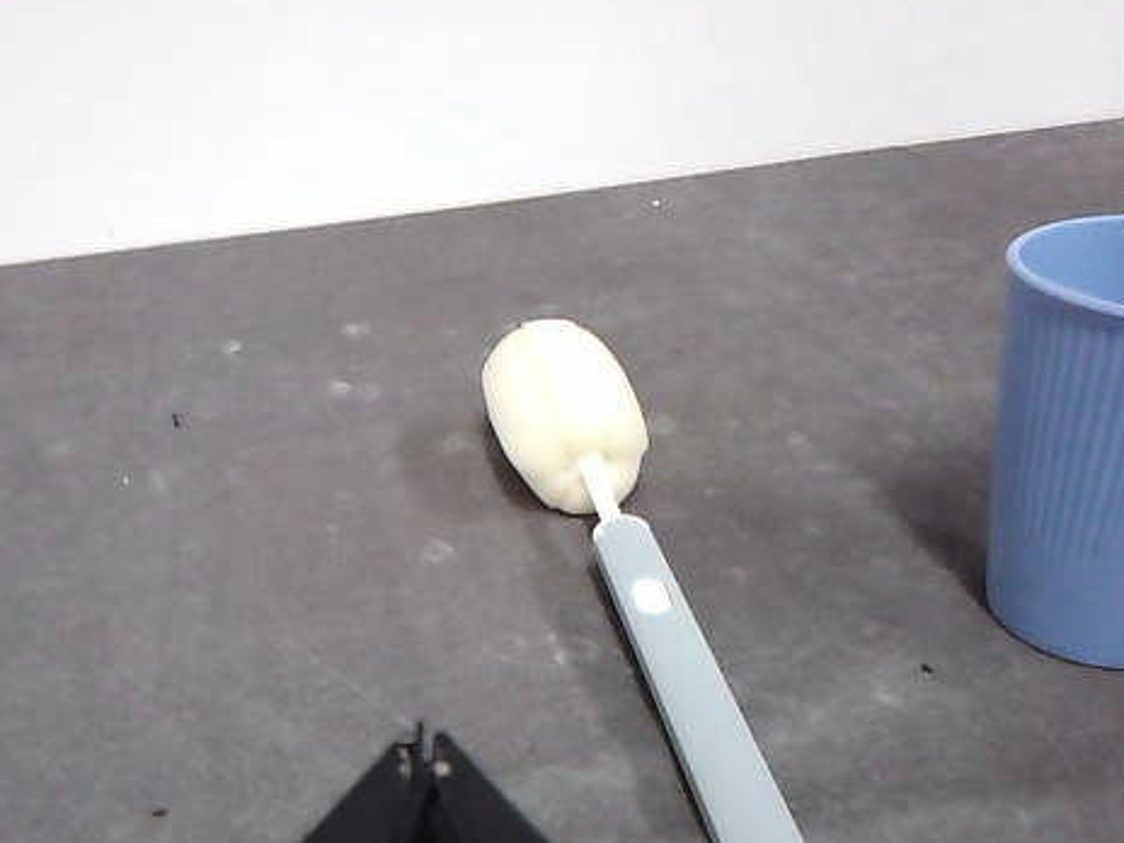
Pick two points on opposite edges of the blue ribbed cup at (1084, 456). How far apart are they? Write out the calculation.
Physical size ≈ 12.3 cm
Opposite edges: (1084, 219), (1084, 662)
Size in the image = 662 - 219 = 443 px
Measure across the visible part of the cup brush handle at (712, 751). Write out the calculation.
Physical size ≈ 1.9 cm
Opposite edges: (681, 766), (752, 734)
Size in the image = √((752 - 681)² + (766 - 734)²) = 78 px
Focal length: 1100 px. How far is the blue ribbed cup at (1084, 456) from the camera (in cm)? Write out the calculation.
Depth = focal length · physical size / size in the image = 1100 · 12.3 / 443 = 30.5 cm
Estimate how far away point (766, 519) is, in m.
0.390
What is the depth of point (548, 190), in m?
0.744
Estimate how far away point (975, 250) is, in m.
0.595
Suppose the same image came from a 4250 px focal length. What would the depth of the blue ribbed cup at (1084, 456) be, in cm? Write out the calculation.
Depth = focal length · physical size / size in the image = 4250 · 12.3 / 443 = 118.0 cm
